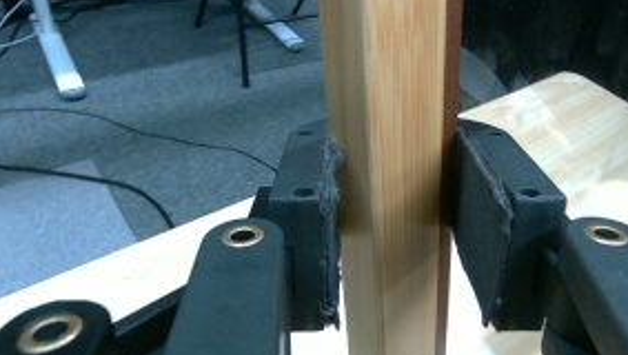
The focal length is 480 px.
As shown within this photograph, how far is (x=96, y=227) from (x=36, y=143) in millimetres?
357

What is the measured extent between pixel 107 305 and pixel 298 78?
1.467 metres

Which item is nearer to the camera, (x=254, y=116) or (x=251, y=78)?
(x=254, y=116)

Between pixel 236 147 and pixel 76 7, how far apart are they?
0.971 m

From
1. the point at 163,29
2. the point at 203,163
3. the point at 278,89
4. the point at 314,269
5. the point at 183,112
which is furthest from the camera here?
the point at 163,29

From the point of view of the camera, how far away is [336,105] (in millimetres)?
94

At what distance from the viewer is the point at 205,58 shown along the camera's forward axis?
5.691ft

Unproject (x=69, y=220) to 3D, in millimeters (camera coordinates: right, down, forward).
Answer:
(-557, 99, 1165)

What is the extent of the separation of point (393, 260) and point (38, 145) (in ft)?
4.713

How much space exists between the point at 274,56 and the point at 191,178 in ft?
2.249

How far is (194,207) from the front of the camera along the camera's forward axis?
1.230 m

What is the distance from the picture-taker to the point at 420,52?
0.088 meters

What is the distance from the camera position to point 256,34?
189.3 cm

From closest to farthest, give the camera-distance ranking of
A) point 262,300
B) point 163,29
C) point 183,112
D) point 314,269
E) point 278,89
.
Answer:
point 262,300 → point 314,269 → point 183,112 → point 278,89 → point 163,29

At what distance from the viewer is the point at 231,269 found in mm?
69

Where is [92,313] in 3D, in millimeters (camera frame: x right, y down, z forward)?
(-28, 17, 65)

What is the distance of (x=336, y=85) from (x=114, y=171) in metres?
1.302

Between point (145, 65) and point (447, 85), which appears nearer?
point (447, 85)

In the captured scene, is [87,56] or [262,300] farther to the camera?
[87,56]

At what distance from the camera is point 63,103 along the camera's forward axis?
147.1cm

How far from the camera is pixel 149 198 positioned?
48.86 inches

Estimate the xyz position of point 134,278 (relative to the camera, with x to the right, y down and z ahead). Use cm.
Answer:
(-11.5, 6.5, 32.3)

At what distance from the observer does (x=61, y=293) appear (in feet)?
1.018
